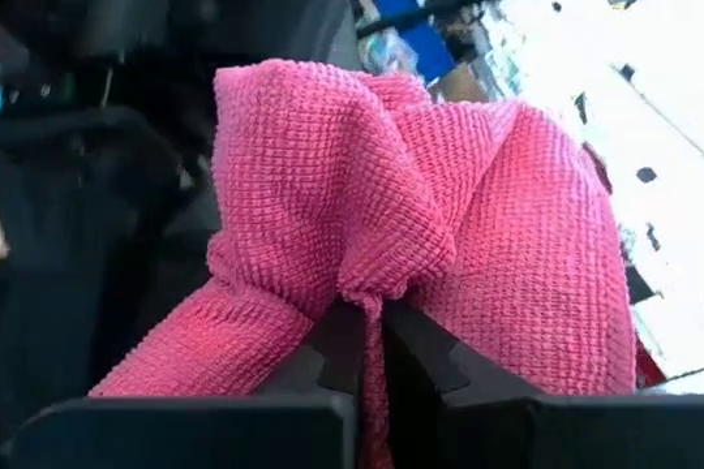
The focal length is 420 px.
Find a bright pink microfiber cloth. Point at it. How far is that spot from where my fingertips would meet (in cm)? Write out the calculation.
Where the fingertips would meet: at (371, 308), depth ≈ 10.9 cm
Bright pink microfiber cloth: at (437, 235), depth ≈ 9.0 cm
Ahead = object depth − fingertip depth = 9.0 − 10.9 = -1.9 cm
Right of the fingertips ≈ 1.2 cm
Down from the fingertips ≈ -1.9 cm
Total distance = √(ahead² + right² + down²) = √((-1.9)² + 1.2² + (-1.9)²) = 2.9 cm
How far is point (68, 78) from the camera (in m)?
0.12
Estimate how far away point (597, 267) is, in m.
0.09
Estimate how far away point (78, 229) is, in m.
0.13
